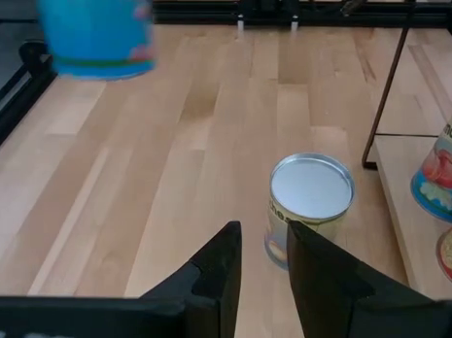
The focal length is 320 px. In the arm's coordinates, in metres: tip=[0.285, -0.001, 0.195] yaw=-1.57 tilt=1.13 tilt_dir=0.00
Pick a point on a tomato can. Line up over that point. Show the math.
Tomato can: at (97, 30)
Where the gripper would land: below the picture
Offset right in the picture ≈ -0.087 m
Offset up in the picture ≈ 0.121 m
Picture right, in the arm's axes = (cos(yaw), sin(yaw)) = (cos(-1.57), sin(-1.57)) = (0.001, -1.000)
Picture up, in the arm's axes = (-sin(yaw), cos(yaw)) = (1.000, 0.001)
Move = offset right × picture right + offset up × picture up = -0.087 × (0.001, -1.000) + 0.121 × (1.000, 0.001) = (0.121, 0.087) m
New position = tip + move = (0.285, -0.001) + (0.121, 0.087) = (0.406, 0.086) m
Distance to move = √(0.121² + 0.087²) = 0.149 m
Lined up before the move (within 0.02 m)? 0.149 ≥ 0.02, so no
